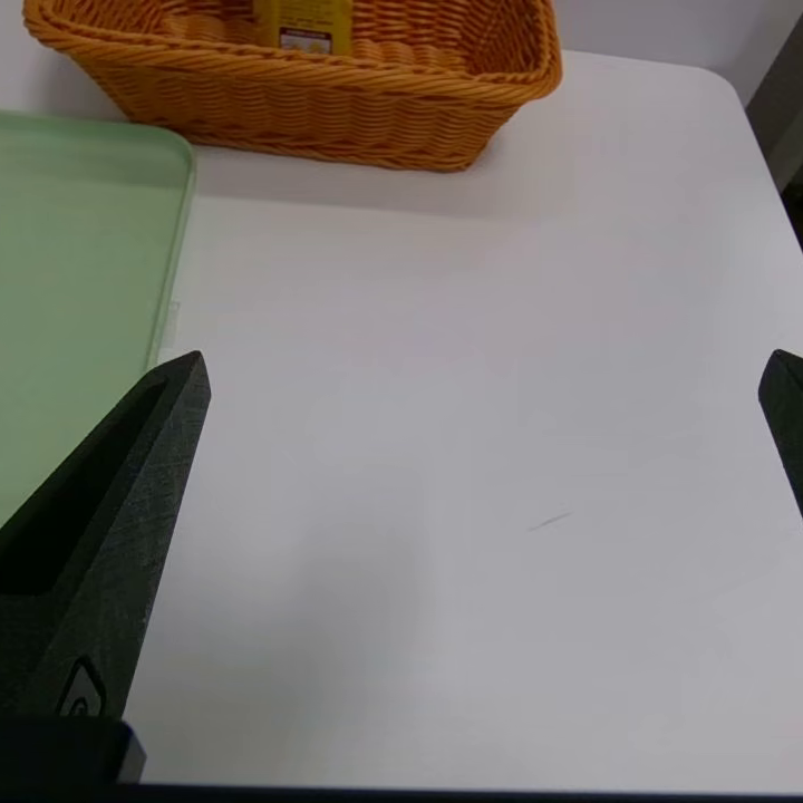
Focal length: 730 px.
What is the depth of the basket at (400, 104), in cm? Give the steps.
Actual size ≈ 25.2 cm
Opposite edges: (99, 85), (555, 85)
Apparent size = 555 − 99 = 456 px
Distance from the camera = focal length × actual size / apparent size = 730 × 25.2 / 456 = 40.3 cm
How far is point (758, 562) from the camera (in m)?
0.356
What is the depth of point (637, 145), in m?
0.525
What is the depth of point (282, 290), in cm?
40.4
